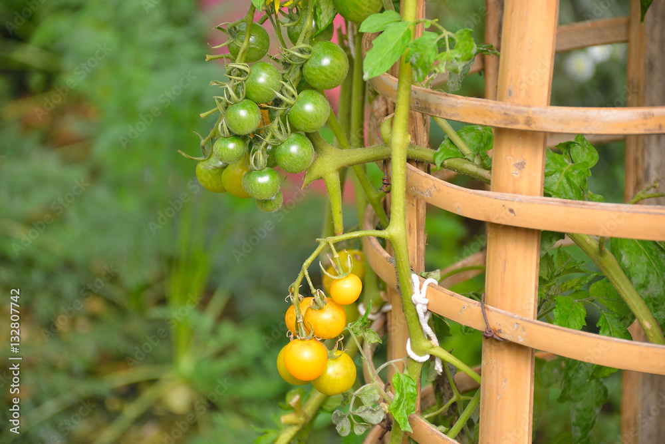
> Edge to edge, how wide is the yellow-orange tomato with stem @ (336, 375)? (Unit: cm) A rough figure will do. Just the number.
3
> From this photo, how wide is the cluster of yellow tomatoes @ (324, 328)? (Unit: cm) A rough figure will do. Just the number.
5
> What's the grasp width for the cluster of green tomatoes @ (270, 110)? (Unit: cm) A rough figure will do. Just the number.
7
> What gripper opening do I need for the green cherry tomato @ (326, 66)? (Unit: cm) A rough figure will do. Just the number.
3
